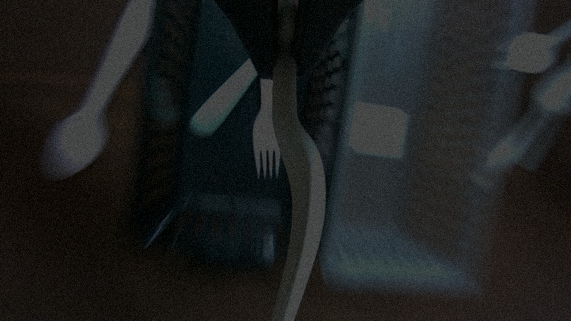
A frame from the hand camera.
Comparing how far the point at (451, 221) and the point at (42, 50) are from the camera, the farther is the point at (451, 221).
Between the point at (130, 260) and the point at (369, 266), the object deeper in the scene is the point at (130, 260).
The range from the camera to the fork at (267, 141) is 0.266 meters.
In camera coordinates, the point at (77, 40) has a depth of 0.236 meters.
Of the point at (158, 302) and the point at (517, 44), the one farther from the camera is the point at (517, 44).
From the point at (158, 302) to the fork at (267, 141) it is 0.182 meters.
